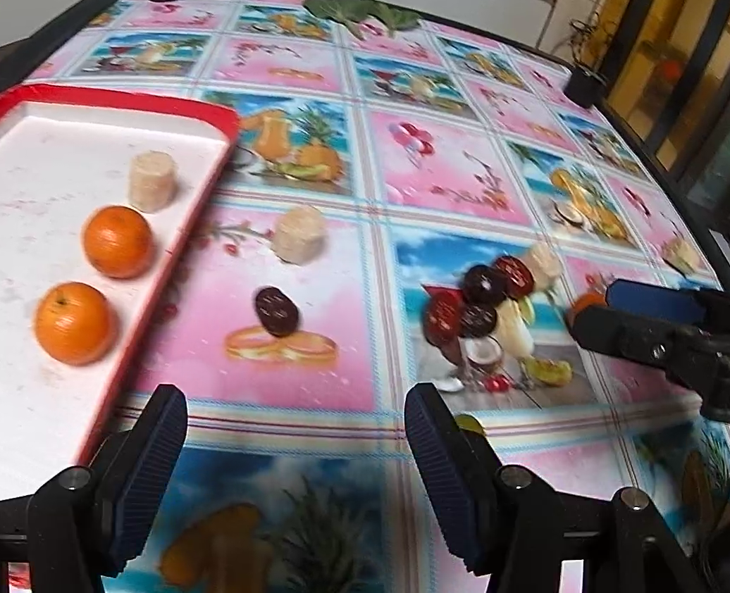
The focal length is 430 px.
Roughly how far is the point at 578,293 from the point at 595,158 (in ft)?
0.872

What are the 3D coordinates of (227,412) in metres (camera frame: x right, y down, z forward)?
(-0.058, 0.051, 0.177)

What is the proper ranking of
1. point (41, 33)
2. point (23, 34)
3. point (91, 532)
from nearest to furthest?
point (91, 532)
point (41, 33)
point (23, 34)

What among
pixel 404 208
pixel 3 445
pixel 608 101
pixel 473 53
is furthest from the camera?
pixel 608 101

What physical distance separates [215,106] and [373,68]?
0.241m

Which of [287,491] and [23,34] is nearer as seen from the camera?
[287,491]

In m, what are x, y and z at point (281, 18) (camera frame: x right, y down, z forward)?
(-0.099, -0.375, 0.492)

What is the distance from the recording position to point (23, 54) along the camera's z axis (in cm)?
32.0

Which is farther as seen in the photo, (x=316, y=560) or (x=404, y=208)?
(x=404, y=208)

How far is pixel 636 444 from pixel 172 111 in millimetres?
386

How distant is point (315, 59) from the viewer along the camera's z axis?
1.380ft

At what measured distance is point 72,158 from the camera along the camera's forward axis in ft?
0.781

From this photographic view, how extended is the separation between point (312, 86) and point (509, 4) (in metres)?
1.316

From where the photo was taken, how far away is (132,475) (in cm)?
7.2

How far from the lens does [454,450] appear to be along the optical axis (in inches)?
3.55

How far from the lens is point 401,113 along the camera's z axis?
1.243ft

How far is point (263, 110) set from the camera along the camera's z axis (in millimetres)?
330

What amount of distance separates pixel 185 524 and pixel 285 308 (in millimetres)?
108

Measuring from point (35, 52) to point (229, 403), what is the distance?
1.537ft

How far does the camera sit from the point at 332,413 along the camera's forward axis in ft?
0.627

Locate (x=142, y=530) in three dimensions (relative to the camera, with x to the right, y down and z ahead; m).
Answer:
(-0.042, 0.048, 0.070)

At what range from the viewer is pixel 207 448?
6.49 inches

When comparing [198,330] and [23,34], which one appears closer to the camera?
[198,330]
